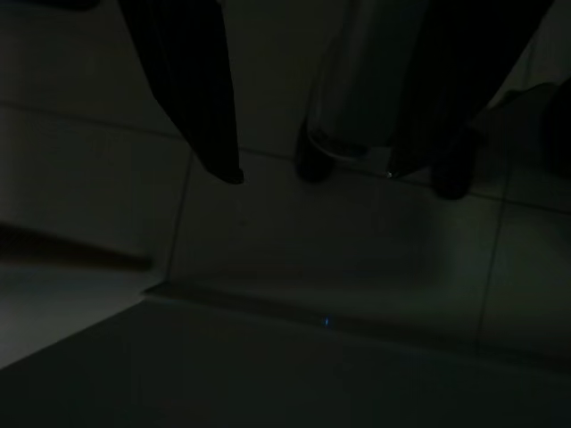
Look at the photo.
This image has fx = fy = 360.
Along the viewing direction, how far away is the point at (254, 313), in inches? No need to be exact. 21 in
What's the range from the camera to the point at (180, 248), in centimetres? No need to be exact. 63 cm
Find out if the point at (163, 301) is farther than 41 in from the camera no
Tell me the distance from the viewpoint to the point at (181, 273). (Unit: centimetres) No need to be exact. 63 cm
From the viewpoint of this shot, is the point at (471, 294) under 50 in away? yes
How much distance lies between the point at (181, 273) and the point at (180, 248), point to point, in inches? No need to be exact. 2 in
